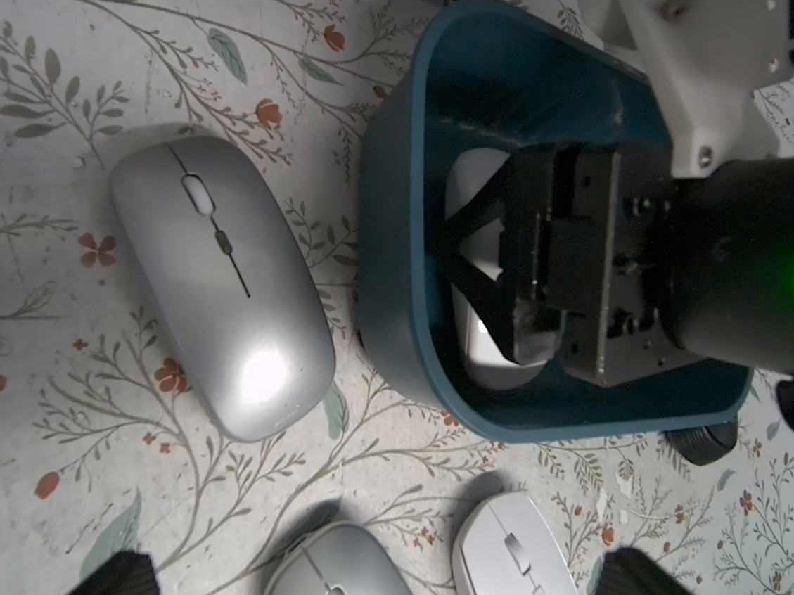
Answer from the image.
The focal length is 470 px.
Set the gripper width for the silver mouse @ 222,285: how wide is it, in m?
0.056 m.

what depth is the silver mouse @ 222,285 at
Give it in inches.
6.6 in.

